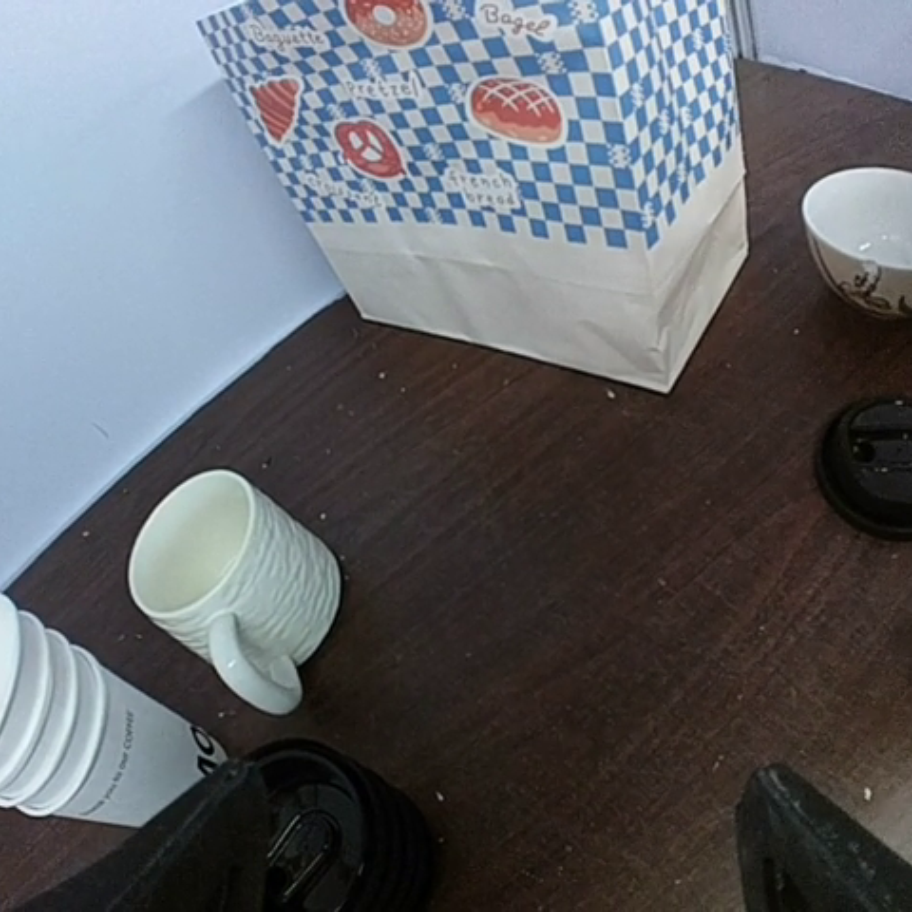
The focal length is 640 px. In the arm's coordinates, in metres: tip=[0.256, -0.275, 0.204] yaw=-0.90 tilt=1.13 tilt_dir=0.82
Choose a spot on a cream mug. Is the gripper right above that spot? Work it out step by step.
Cream mug: pixel (228, 574)
Spot straight below the gripper: (634, 867)
Error right in the image ≈ -0.172 m
Error up in the image ≈ 0.125 m
Image right, in the arm's axes = (cos(yaw), sin(yaw)) = (cos(-0.90), sin(-0.90)) = (0.622, -0.783)
Image up, in the arm's axes = (-sin(yaw), cos(yaw)) = (0.783, 0.622)
Move = error right * image right + error up * image up = -0.172 * (0.622, -0.783) + 0.125 * (0.783, 0.622) = (-0.009, 0.212) m
Goal = tip + move = (0.256, -0.275) + (-0.009, 0.212) = (0.247, -0.063) m
Length of the move = sqrt((-0.009)^2 + 0.212^2) = 0.212 m
Lined up (within 0.02 m)? 0.212 >= 0.02, so no
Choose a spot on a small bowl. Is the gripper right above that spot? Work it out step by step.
Small bowl: pixel (895, 238)
Spot straight below the gripper: (634, 867)
Error right in the image ≈ 0.233 m
Error up in the image ≈ 0.335 m
Image right, in the arm's axes = (cos(yaw), sin(yaw)) = (cos(-0.90), sin(-0.90)) = (0.622, -0.783)
Image up, in the arm's axes = (-sin(yaw), cos(yaw)) = (0.783, 0.622)
Move = error right * image right + error up * image up = 0.233 * (0.622, -0.783) + 0.335 * (0.783, 0.622) = (0.407, 0.026) m
Goal = tip + move = (0.256, -0.275) + (0.407, 0.026) = (0.663, -0.249) m
Length of the move = sqrt(0.407^2 + 0.026^2) = 0.408 m
Lined up (within 0.02 m)? 0.408 >= 0.02, so no
